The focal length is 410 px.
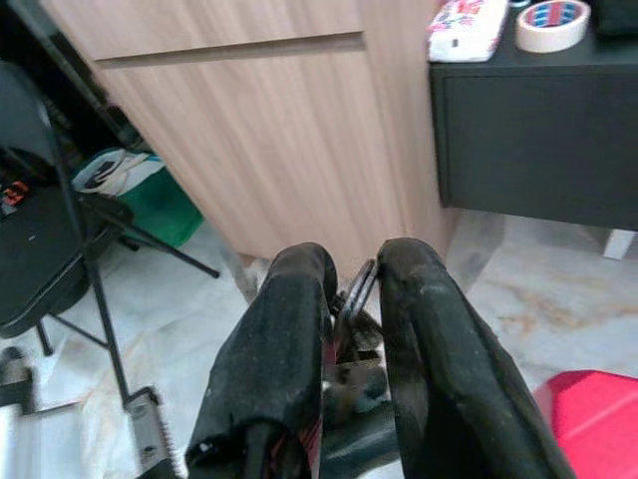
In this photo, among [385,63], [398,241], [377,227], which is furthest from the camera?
[377,227]

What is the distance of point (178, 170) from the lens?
96.8cm

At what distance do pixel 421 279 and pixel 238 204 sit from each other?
0.953 meters

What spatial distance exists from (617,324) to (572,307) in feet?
0.272

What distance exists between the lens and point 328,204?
2.723 ft

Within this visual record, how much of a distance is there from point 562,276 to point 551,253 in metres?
0.062

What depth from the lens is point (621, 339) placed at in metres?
0.816

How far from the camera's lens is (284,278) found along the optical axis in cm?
7.3

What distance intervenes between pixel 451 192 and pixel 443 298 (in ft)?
2.856

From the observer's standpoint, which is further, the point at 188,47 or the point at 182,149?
the point at 182,149

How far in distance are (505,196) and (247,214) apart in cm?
60.0

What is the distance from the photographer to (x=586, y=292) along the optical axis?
0.880m

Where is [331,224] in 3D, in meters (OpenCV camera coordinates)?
(0.030, -0.023, 0.894)

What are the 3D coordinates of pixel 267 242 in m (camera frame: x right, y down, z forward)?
(-0.139, 0.024, 1.122)

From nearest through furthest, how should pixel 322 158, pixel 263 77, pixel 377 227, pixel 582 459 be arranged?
pixel 582 459 → pixel 263 77 → pixel 322 158 → pixel 377 227

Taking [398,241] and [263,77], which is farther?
[263,77]

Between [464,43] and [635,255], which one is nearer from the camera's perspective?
[464,43]

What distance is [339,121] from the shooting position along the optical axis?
615 millimetres

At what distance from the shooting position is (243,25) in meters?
0.536

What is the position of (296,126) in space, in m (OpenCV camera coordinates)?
(-0.035, -0.177, 0.665)

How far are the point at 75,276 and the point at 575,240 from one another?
3.774 feet

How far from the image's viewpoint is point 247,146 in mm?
773

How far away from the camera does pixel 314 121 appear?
63.8 centimetres
